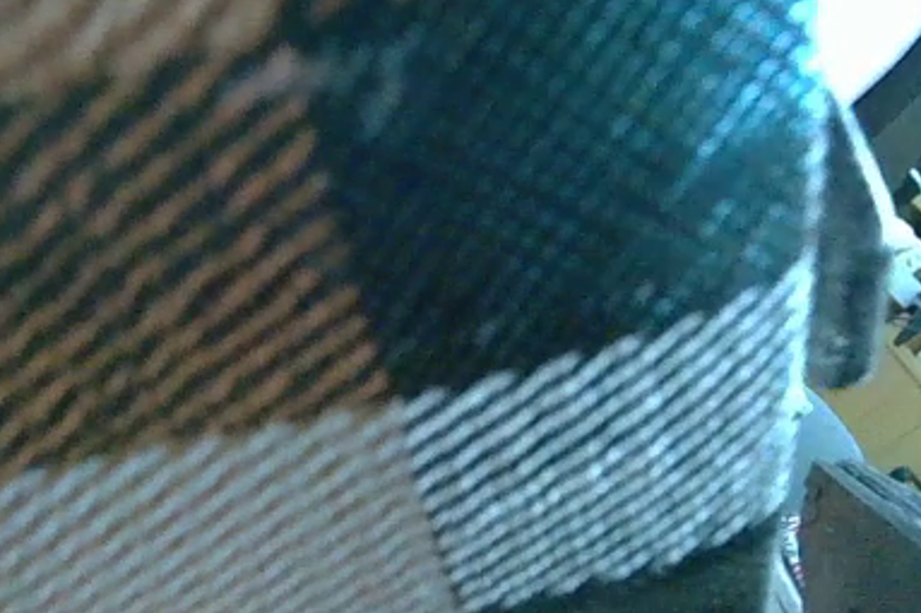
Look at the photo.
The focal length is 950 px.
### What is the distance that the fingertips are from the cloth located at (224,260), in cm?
That's about 5.6 centimeters.

